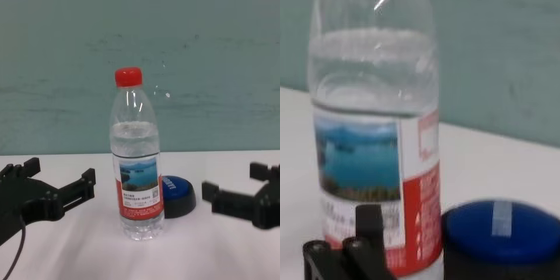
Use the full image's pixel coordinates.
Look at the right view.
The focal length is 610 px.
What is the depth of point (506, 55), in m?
0.559
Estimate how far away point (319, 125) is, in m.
0.291
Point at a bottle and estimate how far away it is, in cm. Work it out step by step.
Pixel: (372, 102)
Edges: (309, 86), (439, 83)
Span in the image = sqrt((439 - 309)**2 + (86 - 83)**2) = 130 px
True span ~ 6.2 cm
Depth = focal length * true span / span in the image = 610 * 6.2 / 130 = 29.1 cm
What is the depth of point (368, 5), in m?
0.269
